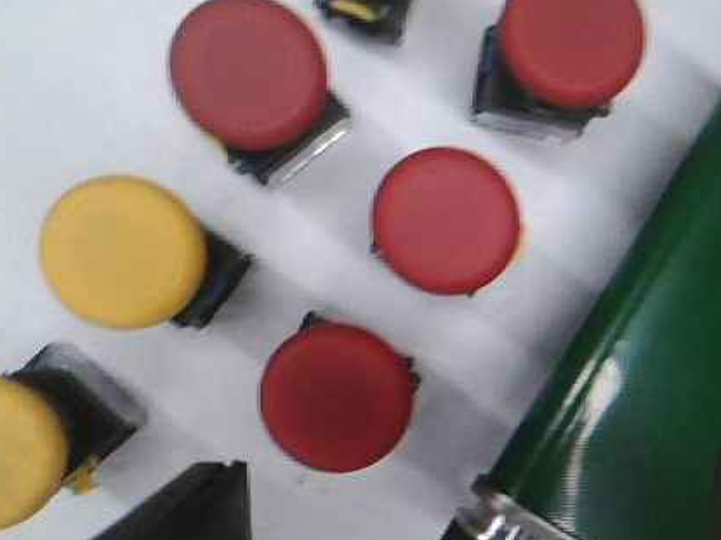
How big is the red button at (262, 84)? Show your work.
Actual span ≈ 3.8 cm
Endpoints: (191, 13), (307, 128)
Span in pixels = √((307 − 191)² + (128 − 13)²) = 163 px
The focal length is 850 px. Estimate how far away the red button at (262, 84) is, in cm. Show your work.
Depth = focal length × actual span / span in pixels = 850 × 3.8 / 163 = 19.8 cm
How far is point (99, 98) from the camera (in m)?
0.277
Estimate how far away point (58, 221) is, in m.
0.206
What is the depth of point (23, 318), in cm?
27.6
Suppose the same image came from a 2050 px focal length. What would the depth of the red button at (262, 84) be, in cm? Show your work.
Depth = focal length × actual span / span in pixels = 2050 × 3.8 / 163 = 47.8 cm
